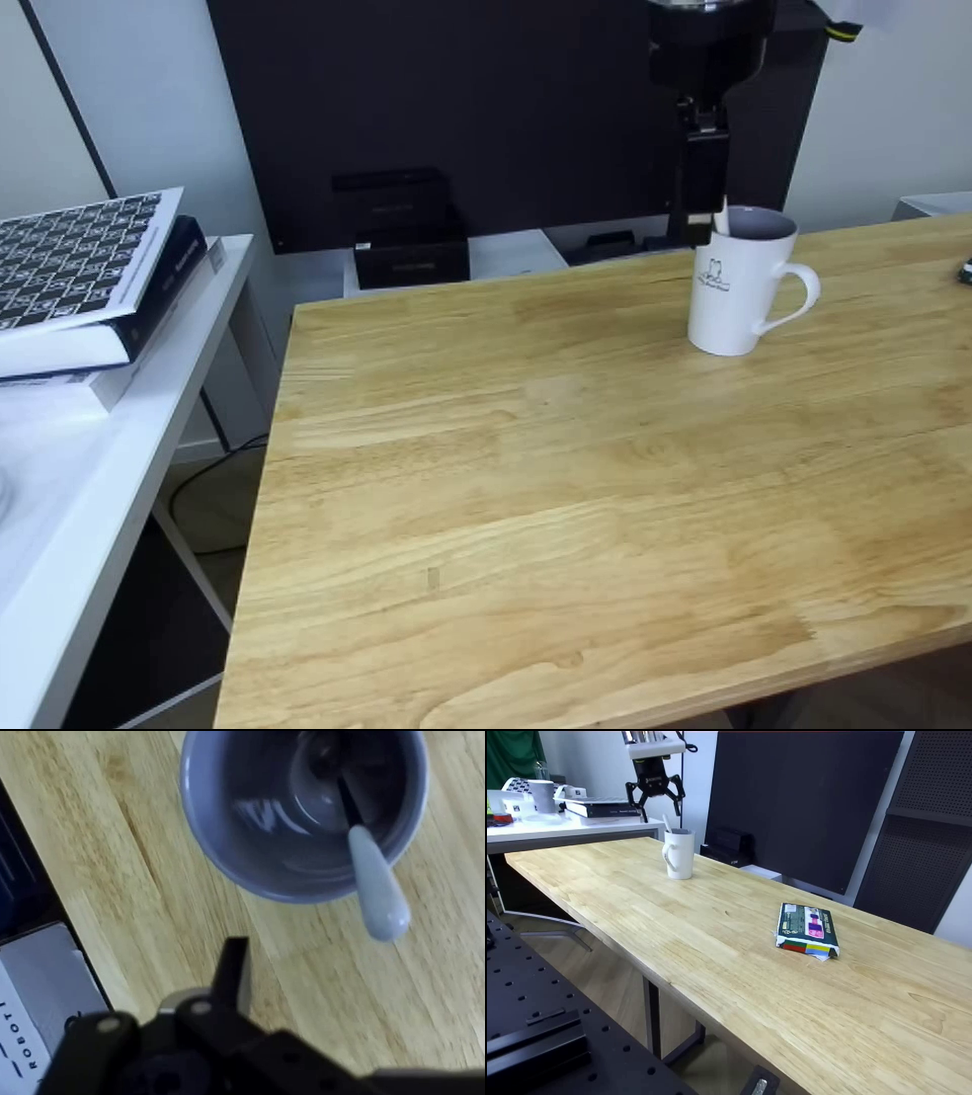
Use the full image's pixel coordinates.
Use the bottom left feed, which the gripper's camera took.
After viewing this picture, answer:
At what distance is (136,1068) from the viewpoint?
11.1 centimetres

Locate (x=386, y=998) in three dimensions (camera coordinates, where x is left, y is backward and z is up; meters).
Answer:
(-0.088, -0.315, -0.053)

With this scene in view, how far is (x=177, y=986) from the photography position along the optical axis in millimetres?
359

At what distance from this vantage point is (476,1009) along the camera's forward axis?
0.299 m

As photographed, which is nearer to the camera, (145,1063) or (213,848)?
(145,1063)

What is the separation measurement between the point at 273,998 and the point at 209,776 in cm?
18.1

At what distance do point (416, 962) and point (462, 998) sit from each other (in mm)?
34

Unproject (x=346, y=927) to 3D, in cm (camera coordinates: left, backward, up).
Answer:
(-6.3, -31.1, -0.9)

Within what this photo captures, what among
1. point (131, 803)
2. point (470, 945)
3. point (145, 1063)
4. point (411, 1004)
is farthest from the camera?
point (131, 803)

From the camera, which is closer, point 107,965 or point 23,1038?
point 107,965

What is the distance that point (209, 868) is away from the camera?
0.329 m

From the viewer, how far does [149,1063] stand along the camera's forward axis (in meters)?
0.114

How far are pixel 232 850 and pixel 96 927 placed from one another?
19.5 centimetres

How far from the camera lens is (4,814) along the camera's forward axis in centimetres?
67.6

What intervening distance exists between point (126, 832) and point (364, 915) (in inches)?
9.02

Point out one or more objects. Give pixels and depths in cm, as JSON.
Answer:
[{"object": "spoon", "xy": [372, 870], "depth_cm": 15.5}, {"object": "mug", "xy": [257, 843], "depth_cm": 21.8}]

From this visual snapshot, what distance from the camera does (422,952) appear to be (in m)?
0.301

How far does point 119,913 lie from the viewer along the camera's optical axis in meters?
0.358
